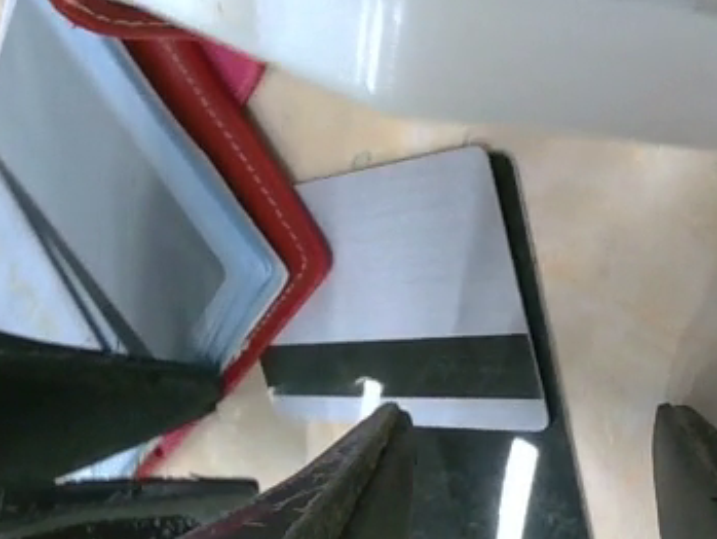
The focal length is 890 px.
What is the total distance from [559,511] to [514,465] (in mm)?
13

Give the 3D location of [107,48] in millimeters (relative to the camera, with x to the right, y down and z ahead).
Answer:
(-54, -49, 217)

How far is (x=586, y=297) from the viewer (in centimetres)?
15.0

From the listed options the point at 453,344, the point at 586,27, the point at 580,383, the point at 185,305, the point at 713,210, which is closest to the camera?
the point at 586,27

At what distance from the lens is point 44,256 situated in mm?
270

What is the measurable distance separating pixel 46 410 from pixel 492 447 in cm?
10.5

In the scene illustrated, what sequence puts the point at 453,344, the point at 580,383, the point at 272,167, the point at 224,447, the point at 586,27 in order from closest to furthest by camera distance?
the point at 586,27 < the point at 580,383 < the point at 453,344 < the point at 272,167 < the point at 224,447

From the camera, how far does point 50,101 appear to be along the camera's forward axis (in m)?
0.245

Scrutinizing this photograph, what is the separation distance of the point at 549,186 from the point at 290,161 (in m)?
0.067

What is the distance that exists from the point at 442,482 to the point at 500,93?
137 mm

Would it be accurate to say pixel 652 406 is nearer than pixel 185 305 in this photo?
Yes

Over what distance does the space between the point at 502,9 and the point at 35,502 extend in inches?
5.89

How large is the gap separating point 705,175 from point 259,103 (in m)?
0.104

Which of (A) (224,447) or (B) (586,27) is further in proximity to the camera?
(A) (224,447)

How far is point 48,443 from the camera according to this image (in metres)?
0.226

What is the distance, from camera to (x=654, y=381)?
0.144 meters

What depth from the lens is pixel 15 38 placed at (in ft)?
0.835

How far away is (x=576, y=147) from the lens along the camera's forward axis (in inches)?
5.68

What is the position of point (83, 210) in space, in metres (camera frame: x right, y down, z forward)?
(-0.067, -0.015, 0.246)

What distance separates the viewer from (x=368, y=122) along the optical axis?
0.583 feet

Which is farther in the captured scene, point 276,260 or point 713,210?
point 276,260

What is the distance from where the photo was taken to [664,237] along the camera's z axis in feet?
0.446

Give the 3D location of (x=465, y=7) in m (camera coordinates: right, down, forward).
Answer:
(0.008, -0.019, 0.065)
